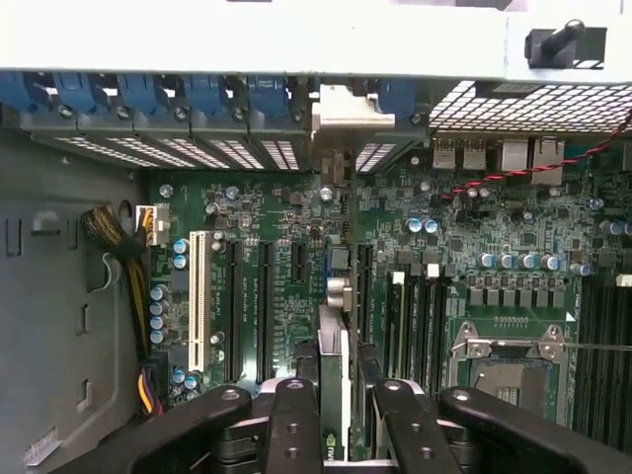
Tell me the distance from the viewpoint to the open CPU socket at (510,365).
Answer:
It's roughly 245 millimeters from the lens.
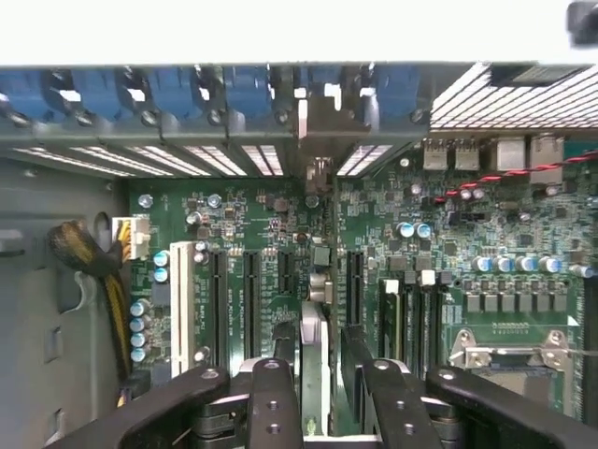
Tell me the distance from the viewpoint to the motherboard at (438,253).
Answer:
It's roughly 220 millimeters from the lens.
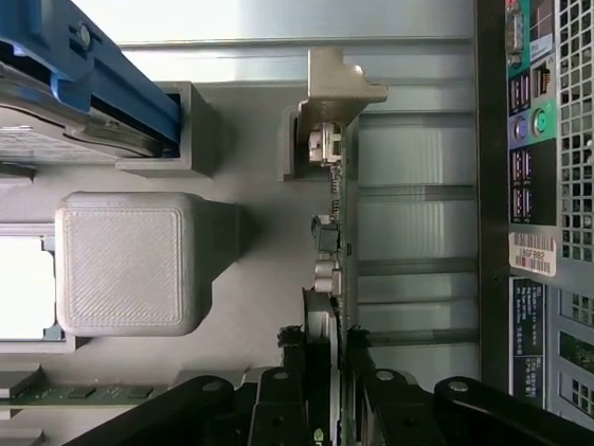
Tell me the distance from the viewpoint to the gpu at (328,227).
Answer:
It's roughly 150 millimeters from the lens.
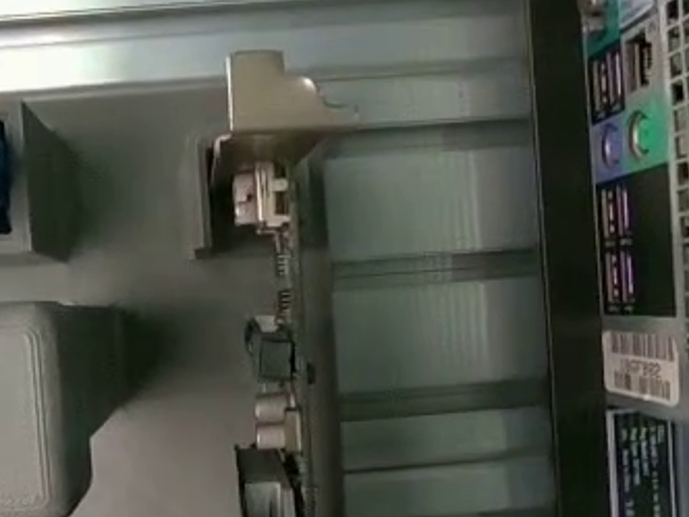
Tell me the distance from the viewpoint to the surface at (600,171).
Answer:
It's roughly 238 millimeters from the lens.
